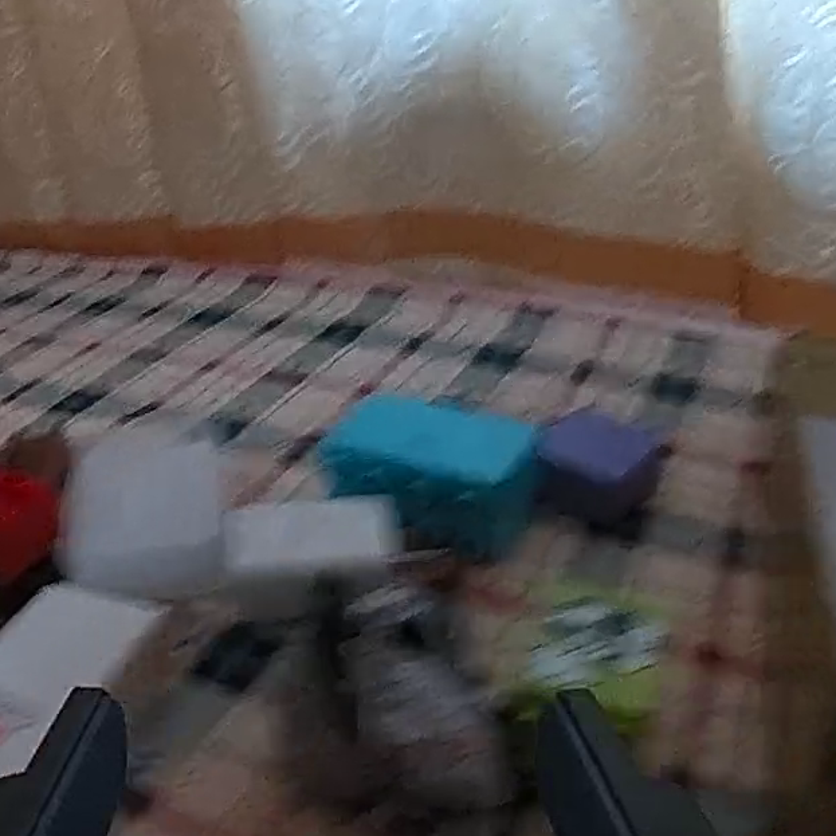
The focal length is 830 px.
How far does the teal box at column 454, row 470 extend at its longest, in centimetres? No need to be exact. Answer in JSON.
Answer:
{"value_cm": 7}
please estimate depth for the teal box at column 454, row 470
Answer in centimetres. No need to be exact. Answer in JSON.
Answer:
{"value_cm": 25}
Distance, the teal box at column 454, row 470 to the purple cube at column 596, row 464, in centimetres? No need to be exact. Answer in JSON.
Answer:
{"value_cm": 5}
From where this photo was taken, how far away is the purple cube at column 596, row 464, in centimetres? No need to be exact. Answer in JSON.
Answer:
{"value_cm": 26}
